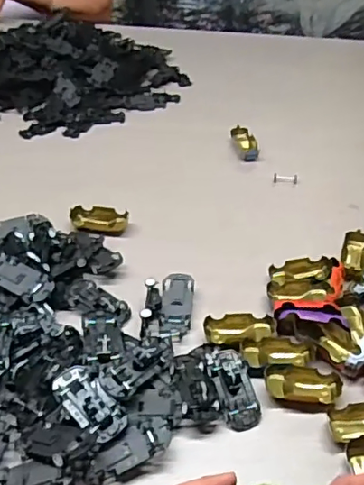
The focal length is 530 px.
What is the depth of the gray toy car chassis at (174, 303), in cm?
50.8
